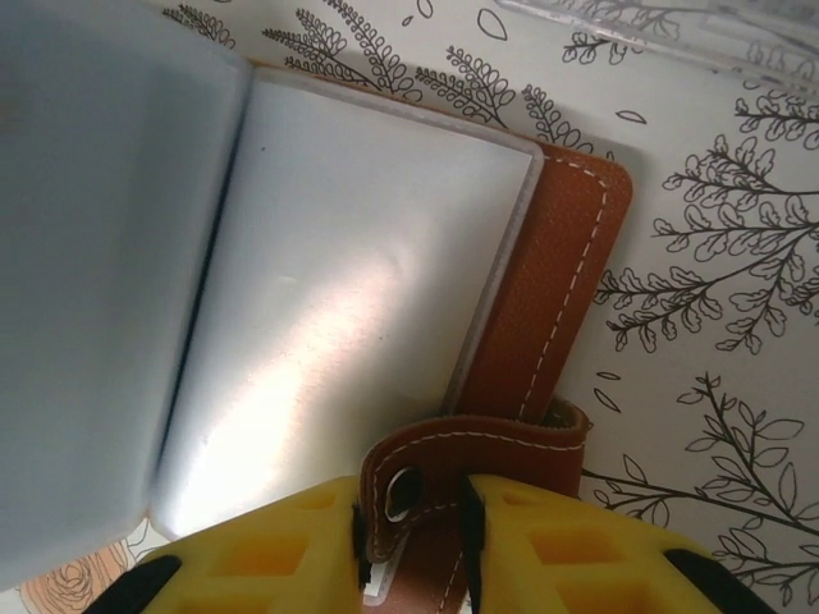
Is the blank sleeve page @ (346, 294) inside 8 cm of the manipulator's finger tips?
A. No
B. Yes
B.
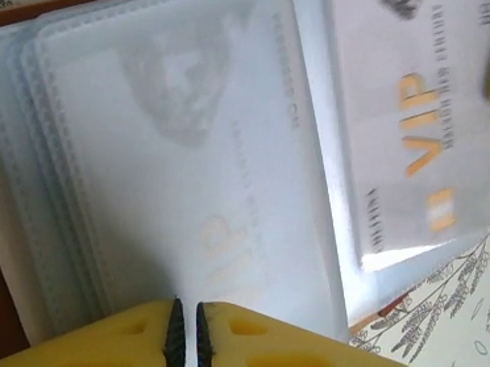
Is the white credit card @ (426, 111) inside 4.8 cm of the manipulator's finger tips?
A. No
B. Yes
A.
